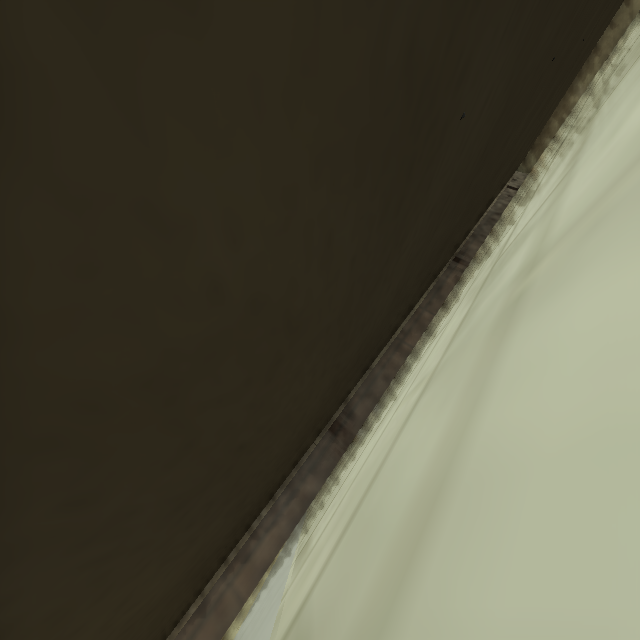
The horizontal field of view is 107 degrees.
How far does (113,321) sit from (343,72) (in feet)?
0.64

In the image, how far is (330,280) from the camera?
29.9cm

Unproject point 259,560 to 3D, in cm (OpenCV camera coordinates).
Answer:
(-22.7, 90.3, 89.5)

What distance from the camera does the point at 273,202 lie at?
0.16m

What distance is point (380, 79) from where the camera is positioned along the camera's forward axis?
17.7cm

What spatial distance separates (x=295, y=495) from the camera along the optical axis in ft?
3.32

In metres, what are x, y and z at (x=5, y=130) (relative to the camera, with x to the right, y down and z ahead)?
(-0.089, -0.054, 0.068)

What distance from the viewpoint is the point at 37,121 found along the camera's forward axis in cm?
7.1

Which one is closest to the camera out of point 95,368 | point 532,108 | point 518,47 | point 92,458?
point 95,368

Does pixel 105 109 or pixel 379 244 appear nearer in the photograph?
pixel 105 109

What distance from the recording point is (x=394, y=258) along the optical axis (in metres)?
0.49

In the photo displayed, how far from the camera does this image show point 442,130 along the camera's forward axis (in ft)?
1.08

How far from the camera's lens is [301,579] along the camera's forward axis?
0.12 m

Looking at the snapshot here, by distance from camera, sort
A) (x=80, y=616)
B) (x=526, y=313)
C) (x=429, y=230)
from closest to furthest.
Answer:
(x=526, y=313), (x=80, y=616), (x=429, y=230)

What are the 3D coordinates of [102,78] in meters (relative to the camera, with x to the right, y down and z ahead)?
(-0.070, -0.077, 0.076)

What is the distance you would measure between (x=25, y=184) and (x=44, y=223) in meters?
0.01

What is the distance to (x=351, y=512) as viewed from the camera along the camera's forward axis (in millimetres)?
110

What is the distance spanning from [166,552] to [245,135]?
0.53m

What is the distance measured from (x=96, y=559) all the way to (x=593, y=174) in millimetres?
427

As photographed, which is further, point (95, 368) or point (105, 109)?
point (95, 368)

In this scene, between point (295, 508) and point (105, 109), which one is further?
point (295, 508)

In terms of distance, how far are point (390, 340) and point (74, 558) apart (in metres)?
1.43

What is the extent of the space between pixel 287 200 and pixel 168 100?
0.08 metres
